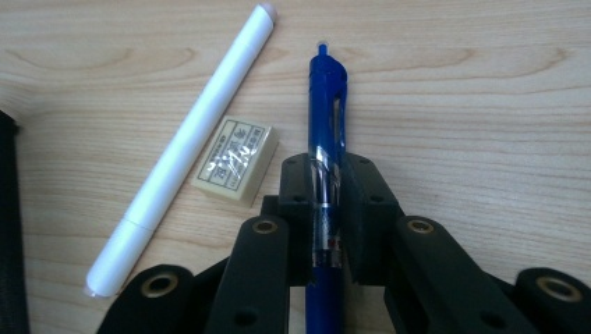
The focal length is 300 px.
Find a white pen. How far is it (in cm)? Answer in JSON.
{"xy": [187, 146], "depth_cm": 12.5}
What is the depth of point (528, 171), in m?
0.105
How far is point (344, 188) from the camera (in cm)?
8.7
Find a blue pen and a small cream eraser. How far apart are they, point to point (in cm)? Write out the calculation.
Blue pen: at (326, 132), depth ≈ 9.7 cm
Small cream eraser: at (236, 162), depth ≈ 11.4 cm
Offset across the image ≈ 3.4 cm
Depth offset = 11.4 - 9.7 = 1.7 cm
Distance = √(offset across the image² + depth offset²) = √(3.4² + 1.7²) = 3.8 cm
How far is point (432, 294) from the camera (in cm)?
5.2
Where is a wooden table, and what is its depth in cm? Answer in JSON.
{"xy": [474, 105], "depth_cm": 11.8}
